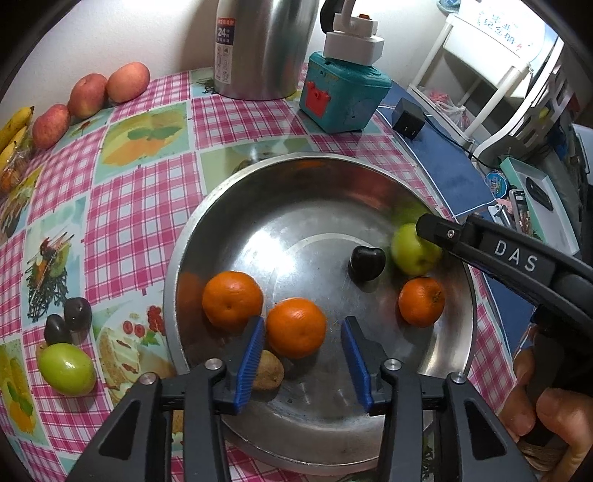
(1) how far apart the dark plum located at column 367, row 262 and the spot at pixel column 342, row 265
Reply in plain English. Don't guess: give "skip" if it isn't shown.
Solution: Somewhere around 2.3 centimetres.
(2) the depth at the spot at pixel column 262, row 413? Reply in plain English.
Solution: Around 11.5 centimetres.
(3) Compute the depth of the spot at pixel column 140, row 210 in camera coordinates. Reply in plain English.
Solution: 15.2 centimetres, roughly.
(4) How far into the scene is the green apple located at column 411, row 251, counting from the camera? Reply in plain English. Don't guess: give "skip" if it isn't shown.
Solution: Roughly 15.2 centimetres.
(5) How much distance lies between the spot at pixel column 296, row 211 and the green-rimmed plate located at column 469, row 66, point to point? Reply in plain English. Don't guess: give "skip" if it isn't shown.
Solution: skip
